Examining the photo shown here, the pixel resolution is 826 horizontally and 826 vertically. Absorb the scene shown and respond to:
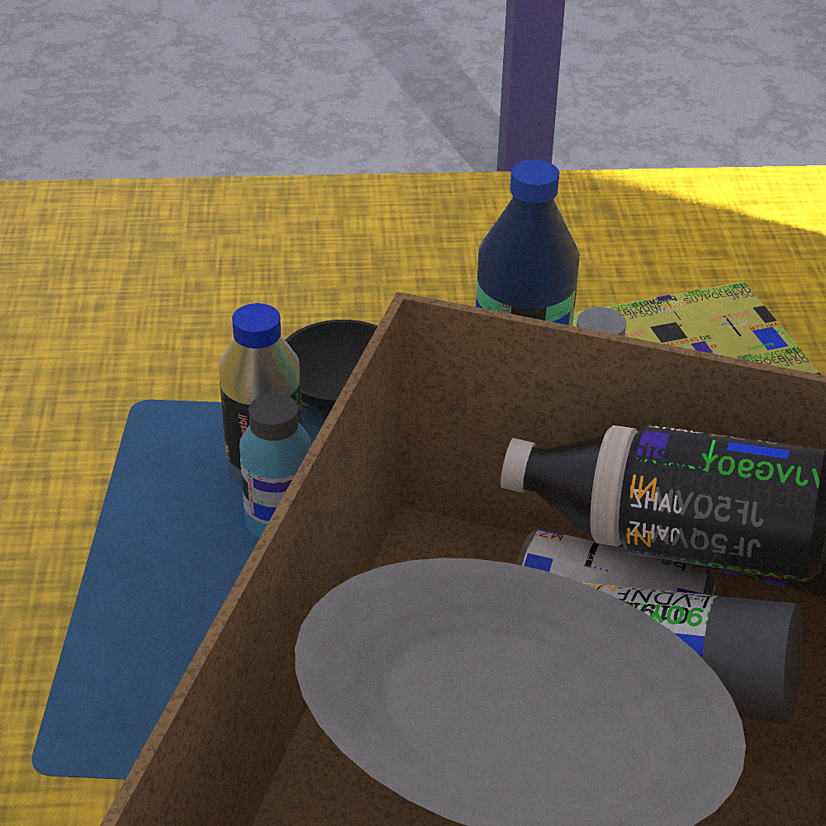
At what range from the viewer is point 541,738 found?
2.309 feet

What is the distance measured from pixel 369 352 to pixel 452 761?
0.890 feet

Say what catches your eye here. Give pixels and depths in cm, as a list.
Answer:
- plate (518, 698): 72.7 cm
- jar (712, 500): 78.0 cm

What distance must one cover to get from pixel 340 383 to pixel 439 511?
150mm

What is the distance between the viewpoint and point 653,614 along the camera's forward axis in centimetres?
78.6

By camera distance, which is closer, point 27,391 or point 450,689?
point 450,689

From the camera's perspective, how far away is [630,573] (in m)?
0.870

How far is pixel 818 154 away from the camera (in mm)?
2562

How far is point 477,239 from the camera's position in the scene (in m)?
1.264

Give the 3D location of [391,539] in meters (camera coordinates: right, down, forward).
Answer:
(-0.013, 0.081, 0.992)

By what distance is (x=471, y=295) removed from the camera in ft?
3.950

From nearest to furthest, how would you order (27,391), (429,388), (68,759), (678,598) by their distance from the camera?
(678,598) → (68,759) → (429,388) → (27,391)

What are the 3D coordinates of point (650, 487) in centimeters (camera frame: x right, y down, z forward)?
(12.1, 3.8, 78.9)

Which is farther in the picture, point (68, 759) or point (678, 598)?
point (68, 759)

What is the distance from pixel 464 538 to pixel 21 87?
1954mm

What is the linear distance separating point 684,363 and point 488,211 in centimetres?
45.3

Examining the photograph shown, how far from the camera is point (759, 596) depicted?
95.9 centimetres

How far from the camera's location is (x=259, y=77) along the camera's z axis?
2735mm
